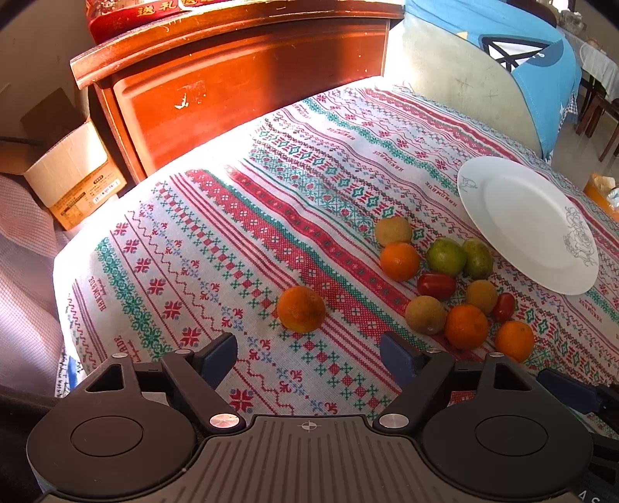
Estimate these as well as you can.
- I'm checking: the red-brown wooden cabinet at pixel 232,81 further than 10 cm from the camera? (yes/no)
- Yes.
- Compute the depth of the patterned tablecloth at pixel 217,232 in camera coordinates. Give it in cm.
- I'd say 23.5 cm.
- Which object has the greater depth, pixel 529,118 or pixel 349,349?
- pixel 529,118
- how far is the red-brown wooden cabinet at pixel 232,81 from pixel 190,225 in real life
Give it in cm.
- My estimate is 17.5 cm.
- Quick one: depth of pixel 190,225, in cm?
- It's about 23.9 cm away.
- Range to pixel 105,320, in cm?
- Its depth is about 18.1 cm.
